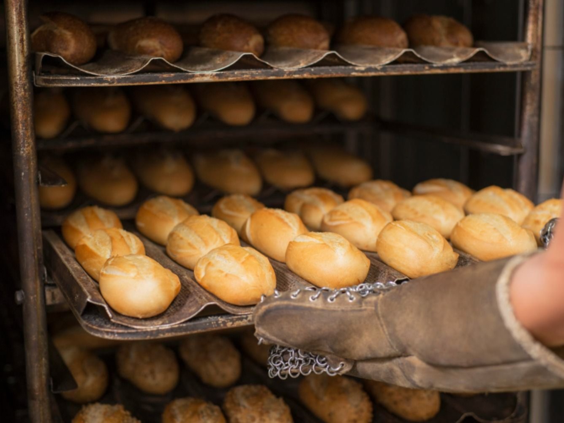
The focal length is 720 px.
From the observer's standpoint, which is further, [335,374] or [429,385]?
[335,374]

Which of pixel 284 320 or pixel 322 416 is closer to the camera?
pixel 284 320

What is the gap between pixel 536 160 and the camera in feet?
7.56

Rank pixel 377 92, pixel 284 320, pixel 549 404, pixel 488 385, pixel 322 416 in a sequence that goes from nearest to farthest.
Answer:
pixel 488 385, pixel 284 320, pixel 322 416, pixel 549 404, pixel 377 92

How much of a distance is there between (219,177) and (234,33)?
59 centimetres

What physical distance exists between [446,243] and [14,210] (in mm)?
1531

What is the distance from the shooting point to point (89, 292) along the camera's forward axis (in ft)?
5.30

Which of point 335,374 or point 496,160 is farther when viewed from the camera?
point 496,160

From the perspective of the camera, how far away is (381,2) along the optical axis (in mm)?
3046

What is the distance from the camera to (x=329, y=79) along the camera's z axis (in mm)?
2791

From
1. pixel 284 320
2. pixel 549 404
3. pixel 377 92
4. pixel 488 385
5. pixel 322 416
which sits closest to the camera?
pixel 488 385

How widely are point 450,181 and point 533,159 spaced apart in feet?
0.96

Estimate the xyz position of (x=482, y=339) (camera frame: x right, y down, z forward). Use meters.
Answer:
(0.30, 0.19, 1.06)

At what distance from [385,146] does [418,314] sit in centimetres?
204

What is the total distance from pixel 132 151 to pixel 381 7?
4.02ft

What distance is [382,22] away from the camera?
230 centimetres

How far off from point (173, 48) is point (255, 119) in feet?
2.40

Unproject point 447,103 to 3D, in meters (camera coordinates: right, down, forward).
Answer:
(0.66, -0.43, 2.88)

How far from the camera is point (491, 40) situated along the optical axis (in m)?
2.63

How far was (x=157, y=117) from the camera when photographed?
2.39 m

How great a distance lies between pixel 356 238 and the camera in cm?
203

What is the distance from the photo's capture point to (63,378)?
1.87m

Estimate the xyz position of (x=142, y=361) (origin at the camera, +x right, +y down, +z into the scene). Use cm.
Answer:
(-45, 48, 231)
